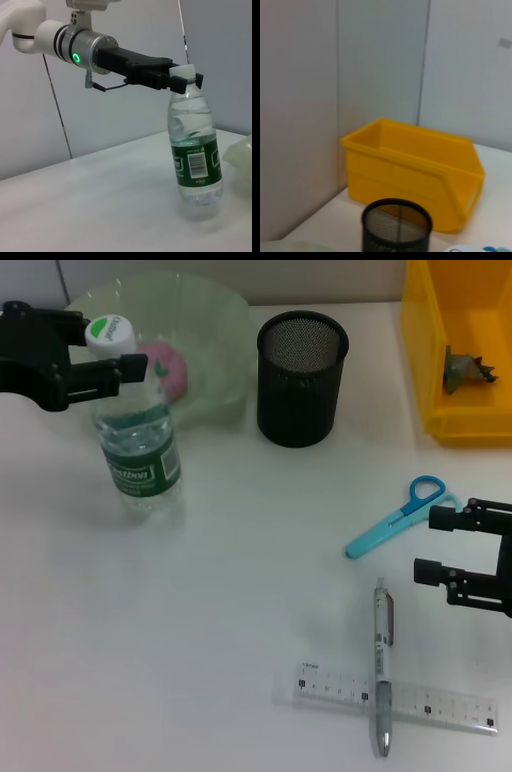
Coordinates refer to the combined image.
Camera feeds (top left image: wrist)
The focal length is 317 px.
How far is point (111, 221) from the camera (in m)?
0.49
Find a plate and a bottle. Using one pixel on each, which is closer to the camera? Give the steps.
Plate: at (250, 162), depth: about 53.4 cm
Bottle: at (194, 158), depth: about 39.8 cm
Depths: 39.8 < 53.4
Closer: bottle
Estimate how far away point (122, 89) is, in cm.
90.6
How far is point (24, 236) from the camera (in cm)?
49.0
